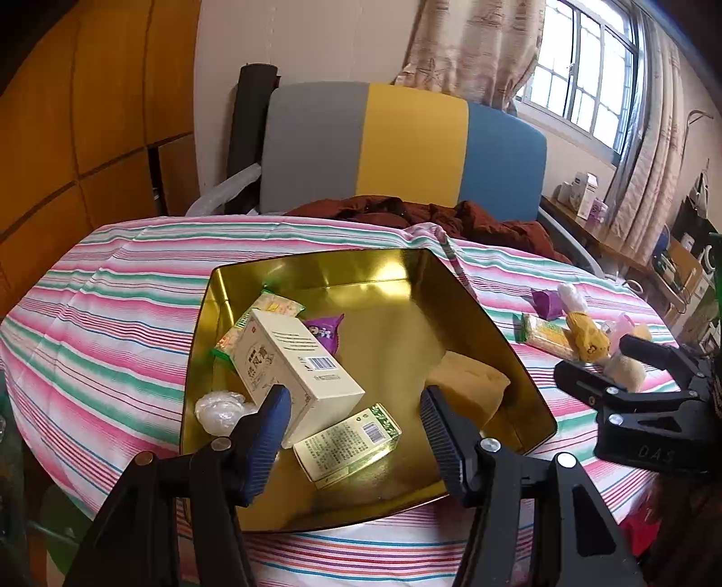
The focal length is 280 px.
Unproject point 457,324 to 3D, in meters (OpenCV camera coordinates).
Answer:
(0.116, 0.010, 0.299)

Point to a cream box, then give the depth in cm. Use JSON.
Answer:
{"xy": [293, 361], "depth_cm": 17.6}

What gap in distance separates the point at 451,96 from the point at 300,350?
108.4 centimetres

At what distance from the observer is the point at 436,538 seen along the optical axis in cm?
14.8

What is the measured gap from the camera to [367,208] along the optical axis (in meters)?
0.696

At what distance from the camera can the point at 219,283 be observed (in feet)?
0.968

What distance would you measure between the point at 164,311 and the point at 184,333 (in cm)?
6.1

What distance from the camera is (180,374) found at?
23.7 cm

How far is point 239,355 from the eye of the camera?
20.6cm

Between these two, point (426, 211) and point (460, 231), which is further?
point (426, 211)

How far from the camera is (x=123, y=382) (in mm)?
214

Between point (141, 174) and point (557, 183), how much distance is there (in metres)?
1.942

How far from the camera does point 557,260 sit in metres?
0.514

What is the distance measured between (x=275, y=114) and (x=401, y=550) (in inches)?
46.53

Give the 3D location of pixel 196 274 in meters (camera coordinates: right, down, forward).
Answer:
(-0.233, -0.059, 0.359)

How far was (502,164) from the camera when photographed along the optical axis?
0.826 meters

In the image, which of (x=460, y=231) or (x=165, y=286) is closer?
(x=165, y=286)
